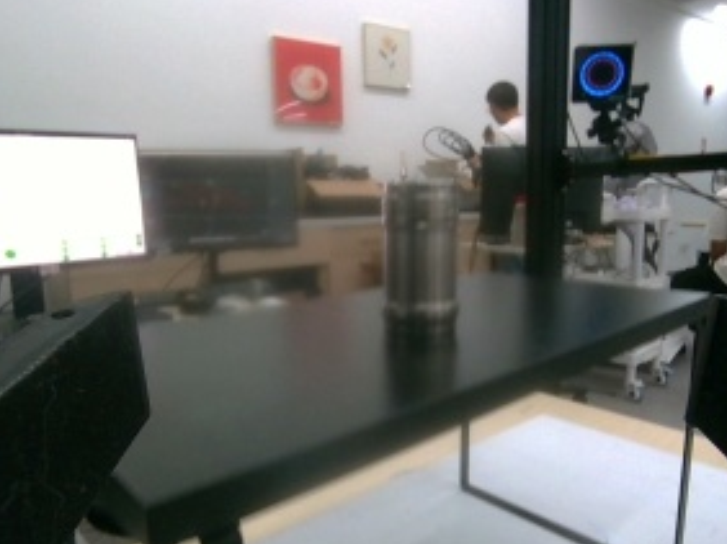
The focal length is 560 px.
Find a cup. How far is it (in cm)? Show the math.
Pixel: (418, 253)
Edge pixels: (421, 179), (421, 331)
Span in the image = 331 - 179 = 152 px
Actual span: about 7.7 cm
Depth = focal length * actual span / span in the image = 560 * 7.7 / 152 = 28.4 cm
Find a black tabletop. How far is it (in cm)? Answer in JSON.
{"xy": [328, 382], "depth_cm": 22.5}
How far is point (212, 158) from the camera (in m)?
1.770
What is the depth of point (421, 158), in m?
3.855
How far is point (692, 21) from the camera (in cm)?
515.9
